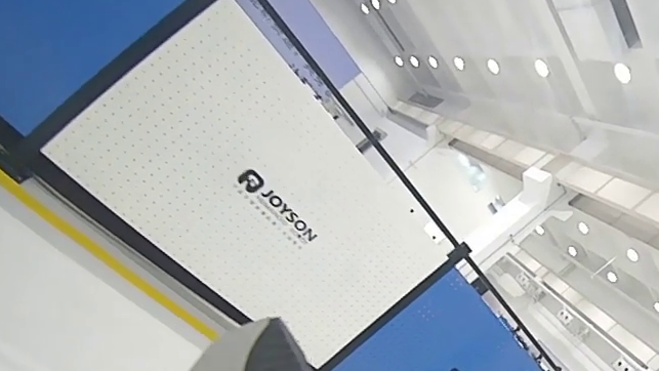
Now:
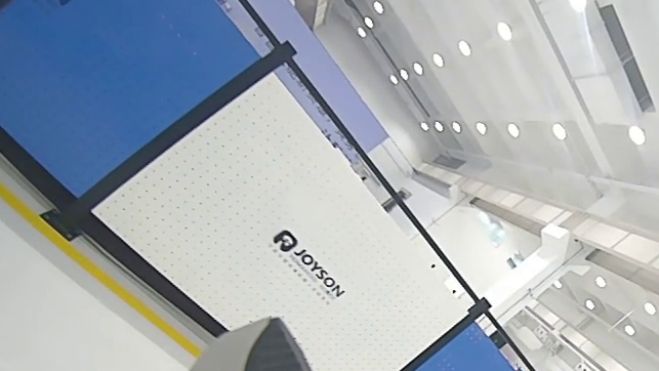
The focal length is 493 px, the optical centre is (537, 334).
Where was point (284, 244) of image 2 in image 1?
[250, 184]
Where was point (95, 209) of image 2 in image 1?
[45, 148]
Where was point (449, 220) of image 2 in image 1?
[427, 163]
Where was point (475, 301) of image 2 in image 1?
[454, 246]
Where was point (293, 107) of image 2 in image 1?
[256, 36]
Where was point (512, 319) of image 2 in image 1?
[494, 265]
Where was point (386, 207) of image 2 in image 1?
[361, 148]
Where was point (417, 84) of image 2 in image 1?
[390, 14]
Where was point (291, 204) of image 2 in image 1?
[255, 141]
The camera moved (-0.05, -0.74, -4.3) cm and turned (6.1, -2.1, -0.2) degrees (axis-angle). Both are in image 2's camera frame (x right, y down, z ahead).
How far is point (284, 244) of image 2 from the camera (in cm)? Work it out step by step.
Match in image 1: (250, 184)
Lens distortion: too large to triangulate
Depth by eye ≈ 224.5 cm
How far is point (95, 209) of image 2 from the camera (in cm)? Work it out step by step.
Match in image 1: (45, 148)
Lens distortion: too large to triangulate
Depth by eye ≈ 187.9 cm
